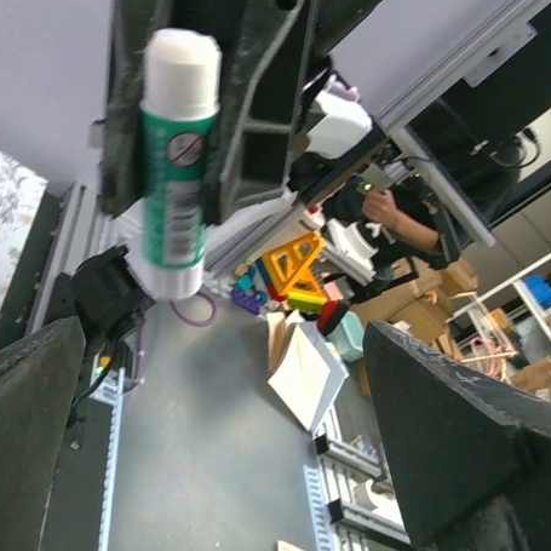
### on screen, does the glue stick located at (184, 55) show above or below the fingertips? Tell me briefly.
In the photo, the glue stick located at (184, 55) is above the fingertips.

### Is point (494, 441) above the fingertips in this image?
No.

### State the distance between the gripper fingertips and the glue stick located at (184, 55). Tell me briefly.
7.4 cm in a straight line.

